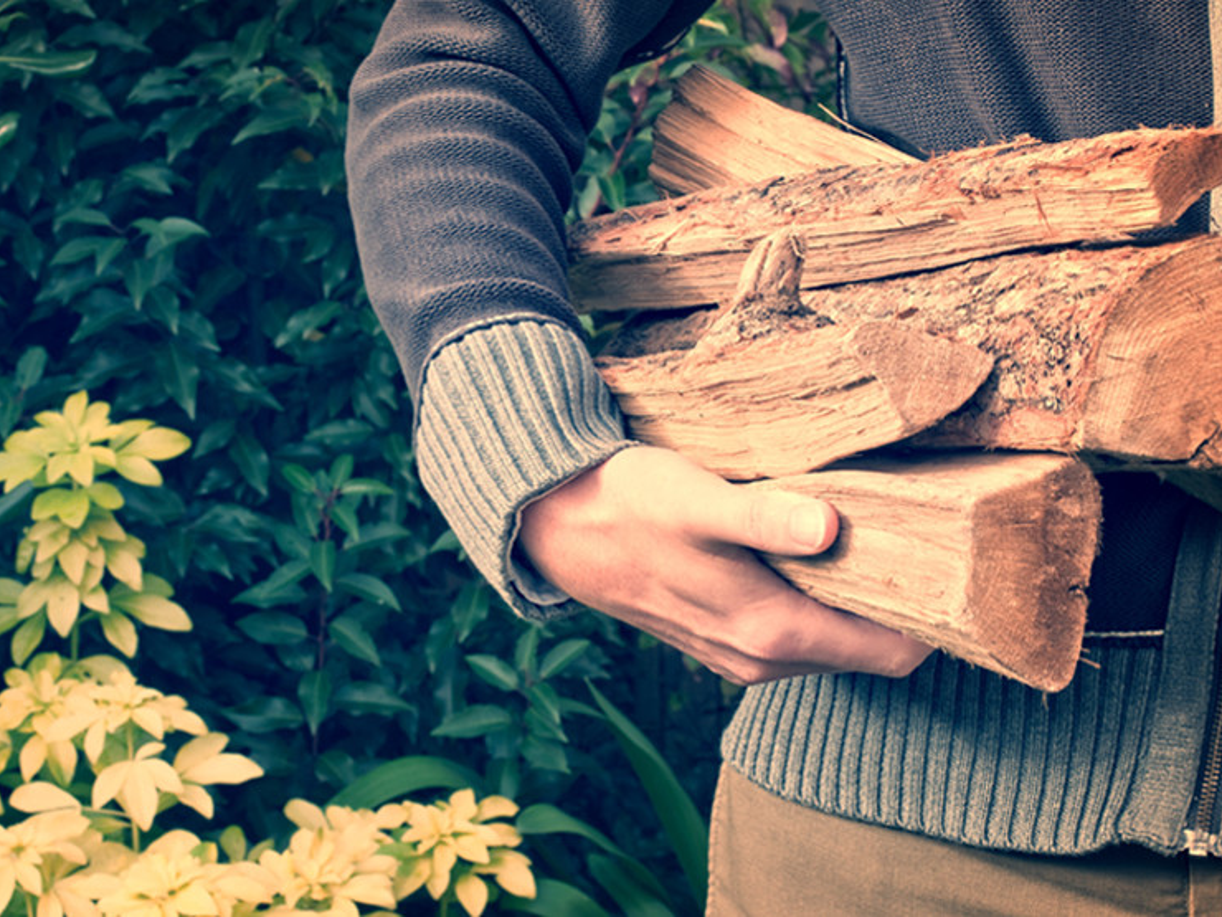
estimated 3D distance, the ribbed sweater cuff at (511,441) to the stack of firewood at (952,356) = 16 cm
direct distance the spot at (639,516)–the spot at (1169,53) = 27 cm
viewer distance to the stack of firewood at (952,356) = 41 cm
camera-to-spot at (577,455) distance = 44 cm
